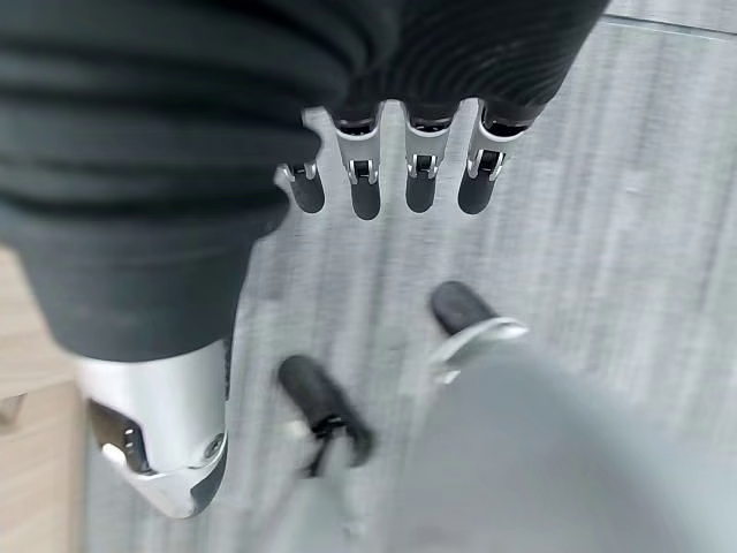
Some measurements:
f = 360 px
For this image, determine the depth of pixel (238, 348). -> 56.6 cm
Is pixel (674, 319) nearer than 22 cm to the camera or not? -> no
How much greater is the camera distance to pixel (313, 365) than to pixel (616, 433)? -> 38.3 cm
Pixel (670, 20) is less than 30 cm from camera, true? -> no
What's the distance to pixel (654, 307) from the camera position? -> 50.1 cm
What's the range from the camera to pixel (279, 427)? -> 56.9 cm
